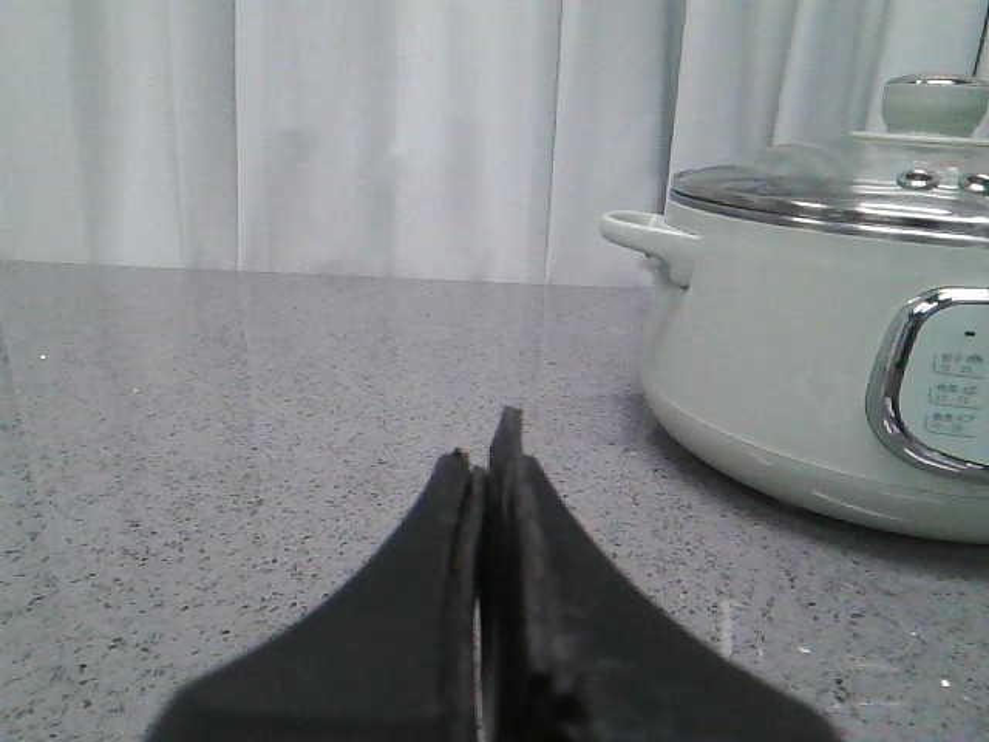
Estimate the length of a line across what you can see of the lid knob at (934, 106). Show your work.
Real span ≈ 2.7 cm
Edge pixels: (933, 134), (936, 75)
Apparent span = sqrt((936 - 933)^2 + (134 - 75)^2) = 59 px
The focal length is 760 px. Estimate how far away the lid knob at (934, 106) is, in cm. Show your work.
Distance from the camera = focal length * real span / apparent span = 760 * 2.7 / 59 = 34.8 cm
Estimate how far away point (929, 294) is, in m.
0.279
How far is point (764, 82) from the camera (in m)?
0.747
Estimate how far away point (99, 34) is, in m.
0.713
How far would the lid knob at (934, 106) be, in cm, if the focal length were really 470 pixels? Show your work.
Distance from the camera = focal length * real span / apparent span = 470 * 2.7 / 59 = 21.5 cm
